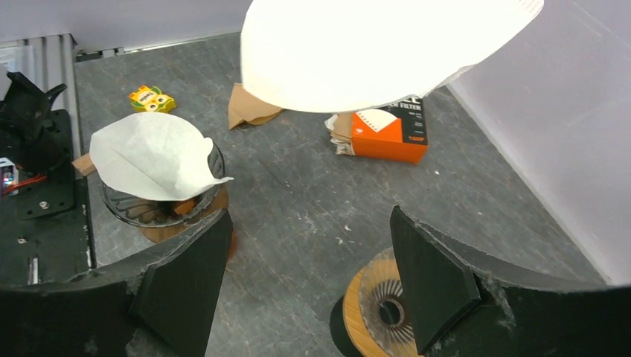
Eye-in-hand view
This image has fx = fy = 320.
Determine if the end effector, advanced 20 cm along its pointing direction, would still be short of the orange filter box at pixel <388, 129>. Return JSON.
Answer:
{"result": true}
How much do the fingers need to go left or right to get in line with the orange filter box at pixel <388, 129>? I need it in centimeters. Return JSON. Positive means right.
Answer:
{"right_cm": 12.7}
